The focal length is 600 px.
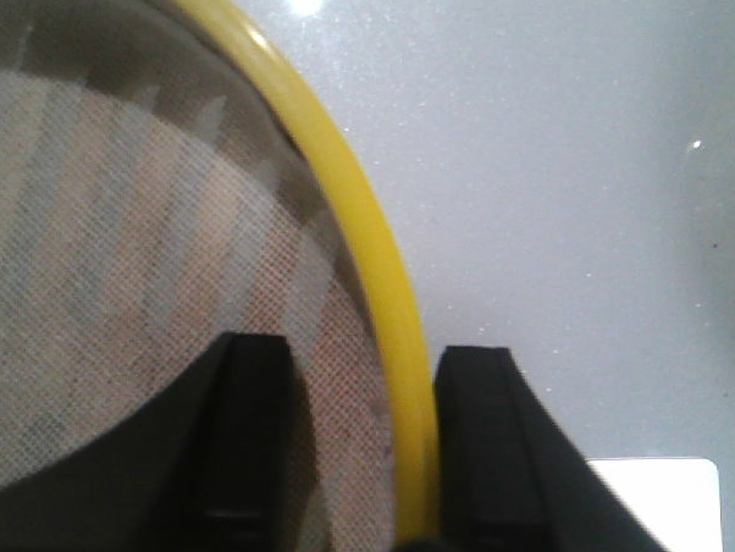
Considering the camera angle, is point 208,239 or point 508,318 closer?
point 208,239

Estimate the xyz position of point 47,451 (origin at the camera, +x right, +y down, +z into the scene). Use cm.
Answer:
(-7.2, 3.9, 13.6)

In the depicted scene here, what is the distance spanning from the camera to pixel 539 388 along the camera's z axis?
158 millimetres

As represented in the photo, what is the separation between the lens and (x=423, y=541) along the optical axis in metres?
0.07

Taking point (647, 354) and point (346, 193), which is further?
point (647, 354)

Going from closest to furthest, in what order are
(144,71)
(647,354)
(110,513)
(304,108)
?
1. (110,513)
2. (304,108)
3. (144,71)
4. (647,354)

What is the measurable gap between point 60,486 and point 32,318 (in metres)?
0.08

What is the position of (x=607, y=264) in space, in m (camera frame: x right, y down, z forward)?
(0.064, -0.003, 0.159)

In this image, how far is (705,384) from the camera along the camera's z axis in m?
0.16

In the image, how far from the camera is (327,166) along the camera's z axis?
0.10 metres

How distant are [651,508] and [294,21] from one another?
158 millimetres

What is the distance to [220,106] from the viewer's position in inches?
5.26

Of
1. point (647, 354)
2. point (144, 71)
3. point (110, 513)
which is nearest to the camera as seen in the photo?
point (110, 513)

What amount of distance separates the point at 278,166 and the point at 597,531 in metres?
0.10

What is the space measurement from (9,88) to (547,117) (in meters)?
0.13

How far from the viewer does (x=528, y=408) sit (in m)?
0.10

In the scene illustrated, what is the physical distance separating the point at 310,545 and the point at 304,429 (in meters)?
0.03

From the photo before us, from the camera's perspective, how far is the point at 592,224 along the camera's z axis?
0.16 m

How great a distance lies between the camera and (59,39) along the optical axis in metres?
0.13

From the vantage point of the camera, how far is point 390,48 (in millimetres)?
162

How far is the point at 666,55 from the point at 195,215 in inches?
5.18

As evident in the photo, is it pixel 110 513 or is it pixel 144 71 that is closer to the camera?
pixel 110 513

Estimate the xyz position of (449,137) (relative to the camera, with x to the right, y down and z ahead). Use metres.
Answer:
(0.022, -0.038, 0.161)
